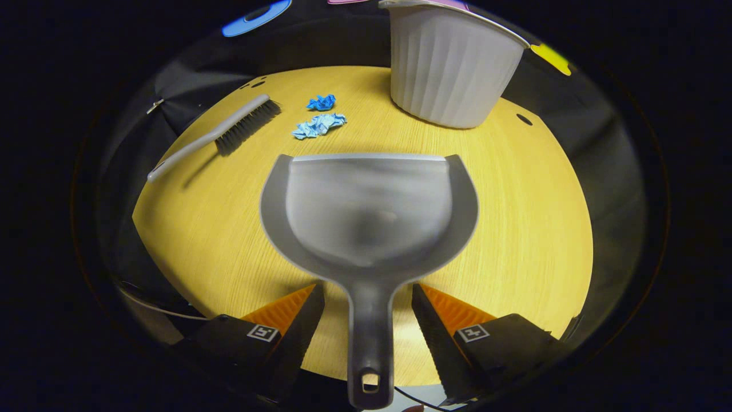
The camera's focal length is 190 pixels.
[request] Work out how far the spot at (302, 169) is from the spot at (292, 246). (in cm)
[reply] 10.2 centimeters.
[request] Straight-line distance, the spot at (342, 238) to the spot at (317, 267)? (in cm)
[reply] 4.2 centimeters.
[request] Tell me the distance between the spot at (421, 111) and the spot at (380, 129). (in cm)
[reply] 7.2 centimeters.
[request] Is the spot at (380, 129) farther from the camera than the spot at (489, 275)? Write 1 for yes and 0 for no.
[reply] 1
[request] Out of the spot at (421, 111) and the spot at (302, 169), which one is the farther away?
[reply] The spot at (421, 111).
[request] Less than 35 centimeters between the lens and the spot at (342, 238)? Write 1 for yes and 0 for no.
[reply] 1
